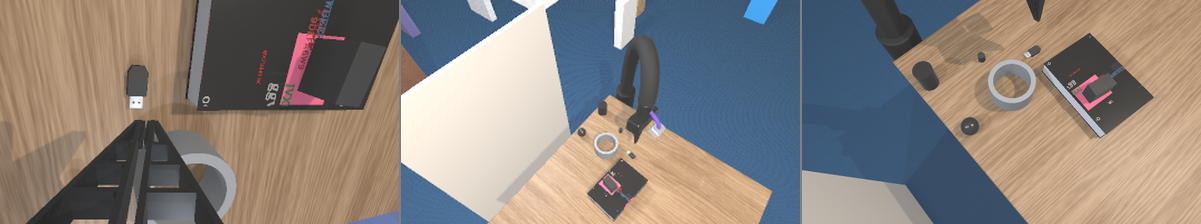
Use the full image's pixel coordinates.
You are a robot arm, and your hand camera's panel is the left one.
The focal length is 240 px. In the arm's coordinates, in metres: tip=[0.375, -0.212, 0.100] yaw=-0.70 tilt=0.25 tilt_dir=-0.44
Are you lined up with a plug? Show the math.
Plug: pixel (136, 85)
Going straight down, the gripper lands at: (129, 82)
Offset right in the picture ≈ 0.007 m
Offset up in the picture ≈ -0.003 m
Picture right, in the arm's axes = (cos(yaw), sin(yaw)) = (cos(-0.70), sin(-0.70)) = (0.765, -0.644)
Picture up, in the arm's axes = (-sin(yaw), cos(yaw)) = (0.644, 0.765)
Move = offset right × picture right + offset up × picture up = 0.007 × (0.765, -0.644) + (-0.003) × (0.644, 0.765) = (0.003, -0.007) m
Goal = tip + move = (0.375, -0.212) + (0.003, -0.007) = (0.378, -0.219) m
Length of the move = √(0.003² + (-0.007)²) = 0.008 m
Lined up (within 0.02 m)? 0.008 < 0.02, so yes
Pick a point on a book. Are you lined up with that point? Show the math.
Book: pixel (282, 19)
Going straight down, the gripper lands at: (129, 82)
Offset right in the picture ≈ 0.124 m
Offset up in the picture ≈ 0.053 m
Picture right, in the arm's axes = (cos(yaw), sin(yaw)) = (cos(-0.70), sin(-0.70)) = (0.765, -0.644)
Picture up, in the arm's axes = (-sin(yaw), cos(yaw)) = (0.644, 0.765)
Move = offset right × picture right + offset up × picture up = 0.124 × (0.765, -0.644) + 0.053 × (0.644, 0.765) = (0.129, -0.039) m
Goal = tip + move = (0.375, -0.212) + (0.129, -0.039) = (0.504, -0.251) m
Length of the move = √(0.129² + (-0.039)²) = 0.135 m
Lined up (within 0.02 m)? 0.135 ≥ 0.02, so no
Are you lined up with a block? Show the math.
Block: pixel (340, 70)
Going straight down, the gripper lands at: (129, 82)
Offset right in the picture ≈ 0.159 m
Offset up in the picture ≈ 0.016 m
Picture right, in the arm's axes = (cos(yaw), sin(yaw)) = (cos(-0.70), sin(-0.70)) = (0.765, -0.644)
Picture up, in the arm's axes = (-sin(yaw), cos(yaw)) = (0.644, 0.765)
Move = offset right × picture right + offset up × picture up = 0.159 × (0.765, -0.644) + 0.016 × (0.644, 0.765) = (0.132, -0.090) m
Goal = tip + move = (0.375, -0.212) + (0.132, -0.090) = (0.507, -0.302) m
Length of the move = √(0.132² + (-0.090)²) = 0.160 m
Lined up (within 0.02 m)? 0.160 ≥ 0.02, so no
